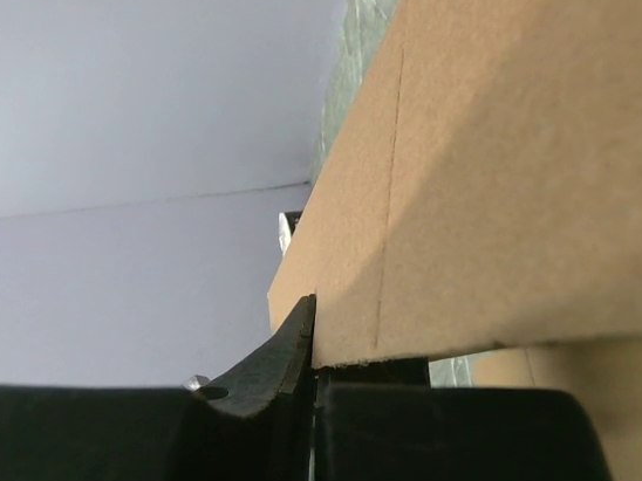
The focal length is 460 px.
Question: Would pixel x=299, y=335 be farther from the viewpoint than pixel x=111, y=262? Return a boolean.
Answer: false

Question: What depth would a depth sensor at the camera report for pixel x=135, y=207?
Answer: 0.910 m

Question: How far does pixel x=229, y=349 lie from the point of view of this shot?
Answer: 0.798 m

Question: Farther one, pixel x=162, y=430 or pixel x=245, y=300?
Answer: pixel x=245, y=300

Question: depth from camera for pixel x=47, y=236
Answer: 0.856 m

